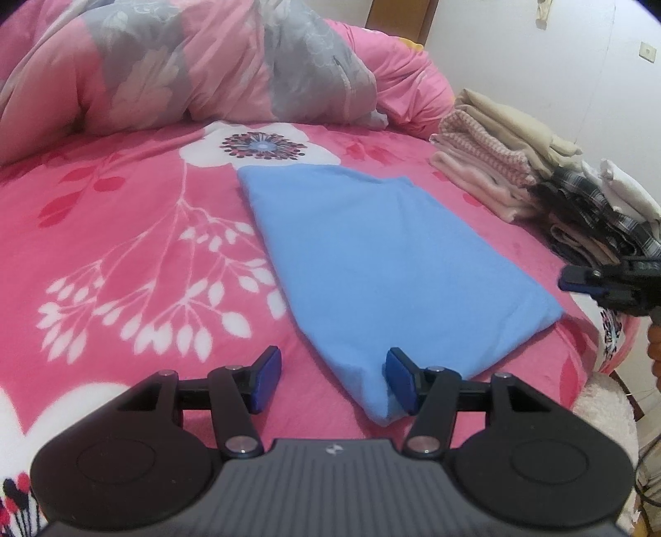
### How far is the pink flowered bed cover at pixel <124, 231> from me, looking through this camera, in centimetres?
21.5 cm

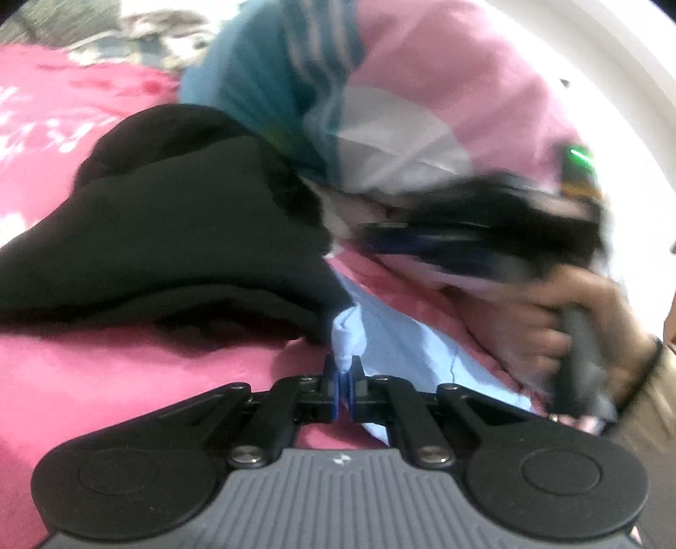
### How far is the bright pink bedspread at pixel <127, 372> from me, looking through this camera, in centimetres?
9.6 cm

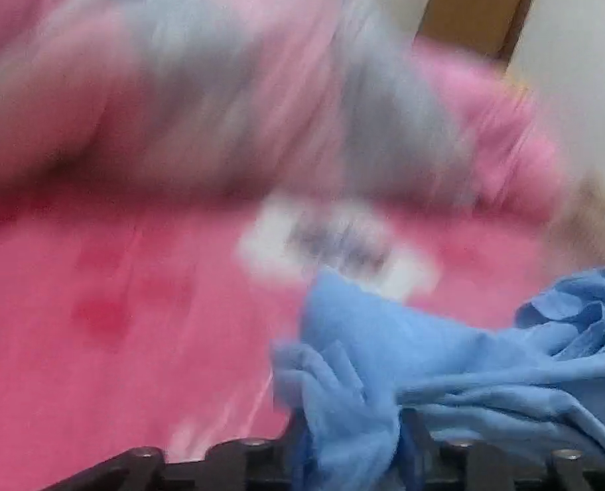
### How far is the point at <224, 325> from me, looking through this camera, in centimetres?
39.4 cm

